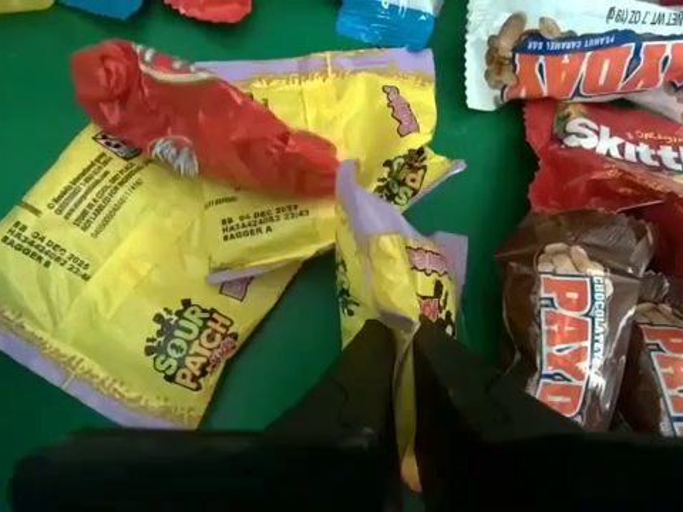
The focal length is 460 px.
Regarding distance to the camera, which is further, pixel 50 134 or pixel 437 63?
pixel 437 63

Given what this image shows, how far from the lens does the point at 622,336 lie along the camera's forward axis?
12.3 cm

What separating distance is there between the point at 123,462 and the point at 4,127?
147 millimetres

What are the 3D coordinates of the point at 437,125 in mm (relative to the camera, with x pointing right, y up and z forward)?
(33, 44, 157)

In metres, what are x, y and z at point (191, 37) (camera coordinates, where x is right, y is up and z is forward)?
(-0.050, 0.073, 0.153)

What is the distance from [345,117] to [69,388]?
10.8 cm

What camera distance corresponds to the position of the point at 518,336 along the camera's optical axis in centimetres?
12.5

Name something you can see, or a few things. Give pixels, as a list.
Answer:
- yellow packet strip [383,278]

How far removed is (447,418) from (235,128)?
0.277 feet

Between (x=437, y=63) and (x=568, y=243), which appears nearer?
(x=568, y=243)

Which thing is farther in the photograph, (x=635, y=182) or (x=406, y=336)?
(x=635, y=182)

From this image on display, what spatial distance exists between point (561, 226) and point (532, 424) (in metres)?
0.085

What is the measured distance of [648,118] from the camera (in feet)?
0.516

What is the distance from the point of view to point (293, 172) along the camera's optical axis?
118mm

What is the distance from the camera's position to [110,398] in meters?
0.118

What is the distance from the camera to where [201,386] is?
12.1cm

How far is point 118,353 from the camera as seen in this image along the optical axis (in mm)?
120

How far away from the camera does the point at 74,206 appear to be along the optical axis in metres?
0.126
